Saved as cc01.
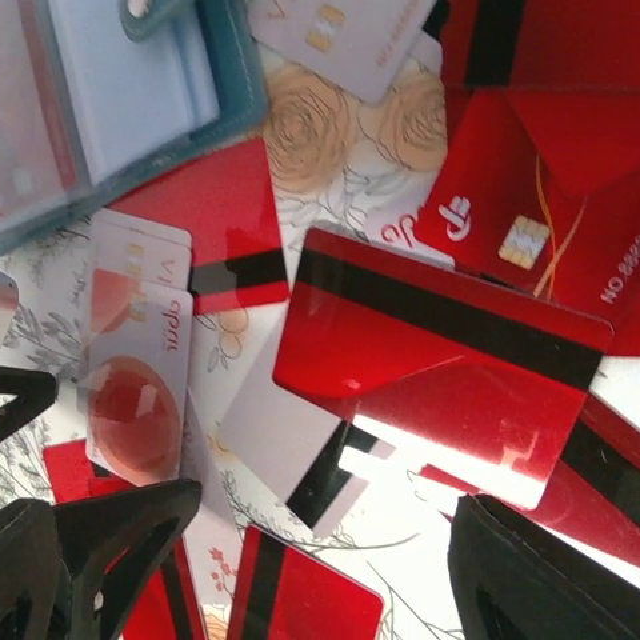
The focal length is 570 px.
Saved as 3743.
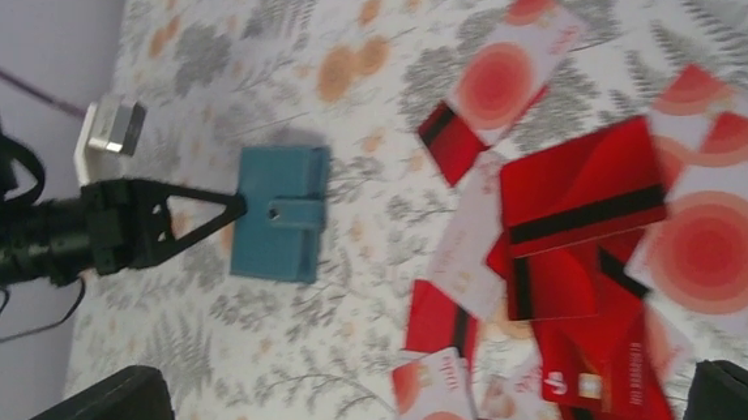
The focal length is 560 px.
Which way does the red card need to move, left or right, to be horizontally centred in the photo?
left
